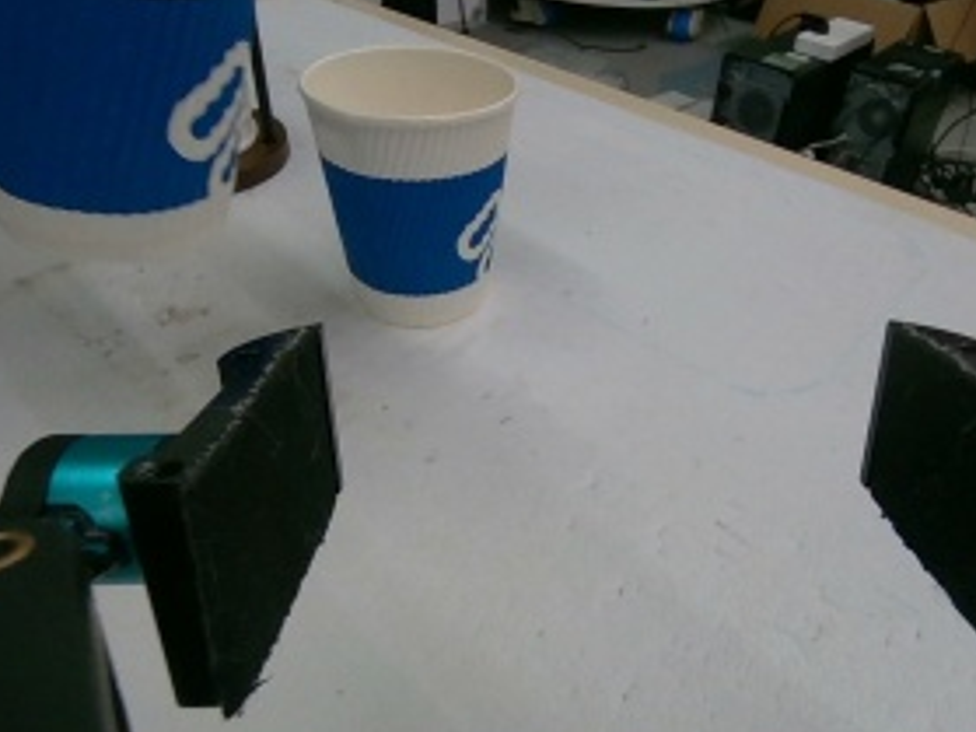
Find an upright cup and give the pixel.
column 411, row 180

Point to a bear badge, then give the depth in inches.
I can't find the bear badge in this picture.

